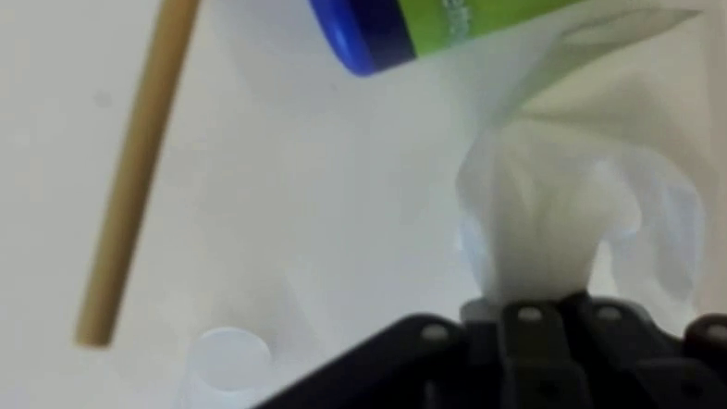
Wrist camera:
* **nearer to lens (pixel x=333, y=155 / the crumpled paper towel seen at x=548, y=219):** crumpled paper towel seen at x=548, y=219
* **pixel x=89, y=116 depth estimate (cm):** 18.0
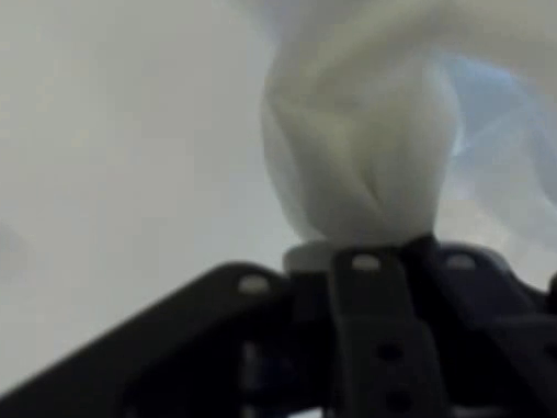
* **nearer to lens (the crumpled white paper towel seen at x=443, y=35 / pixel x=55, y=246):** crumpled white paper towel seen at x=443, y=35
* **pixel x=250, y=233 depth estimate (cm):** 21.0
